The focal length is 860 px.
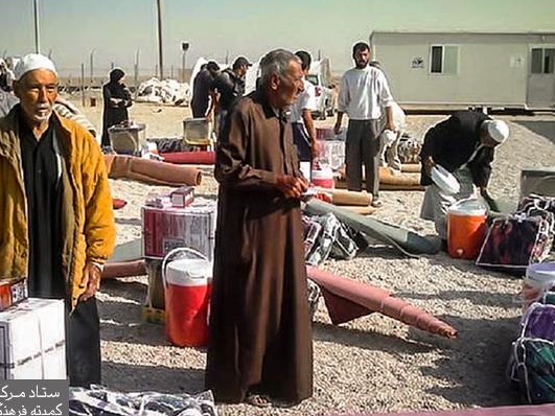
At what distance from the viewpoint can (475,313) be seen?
19.7 feet

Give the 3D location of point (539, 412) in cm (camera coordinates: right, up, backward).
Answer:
(113, -88, -370)

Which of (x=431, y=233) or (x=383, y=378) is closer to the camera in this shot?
(x=383, y=378)

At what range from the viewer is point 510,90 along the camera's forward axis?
25.3 meters

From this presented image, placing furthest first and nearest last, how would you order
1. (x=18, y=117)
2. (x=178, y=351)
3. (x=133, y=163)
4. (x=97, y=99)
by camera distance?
(x=97, y=99) > (x=133, y=163) > (x=178, y=351) > (x=18, y=117)

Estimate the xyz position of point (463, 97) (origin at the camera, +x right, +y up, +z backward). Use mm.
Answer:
(5478, 3247, -25218)

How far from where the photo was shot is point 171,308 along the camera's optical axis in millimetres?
5188

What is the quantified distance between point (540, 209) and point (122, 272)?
3.61m

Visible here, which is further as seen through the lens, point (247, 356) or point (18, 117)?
point (247, 356)

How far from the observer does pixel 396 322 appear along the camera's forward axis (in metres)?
5.78

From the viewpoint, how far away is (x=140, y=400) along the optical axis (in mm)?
3501

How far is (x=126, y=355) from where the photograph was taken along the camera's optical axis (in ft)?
16.8

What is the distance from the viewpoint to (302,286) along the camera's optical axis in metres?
4.28

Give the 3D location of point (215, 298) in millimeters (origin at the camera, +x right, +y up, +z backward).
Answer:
(-309, -453, -4280)

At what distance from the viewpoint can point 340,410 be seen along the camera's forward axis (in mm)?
4349

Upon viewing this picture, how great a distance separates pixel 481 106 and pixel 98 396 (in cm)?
2302

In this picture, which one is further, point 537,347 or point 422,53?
point 422,53

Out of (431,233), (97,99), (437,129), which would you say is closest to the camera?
(437,129)

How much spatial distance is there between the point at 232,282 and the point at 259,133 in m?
0.75

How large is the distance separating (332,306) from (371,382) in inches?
35.4

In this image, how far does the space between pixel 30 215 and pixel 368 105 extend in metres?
6.68

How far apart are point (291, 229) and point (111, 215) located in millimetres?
946

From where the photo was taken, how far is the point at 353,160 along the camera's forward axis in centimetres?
1000
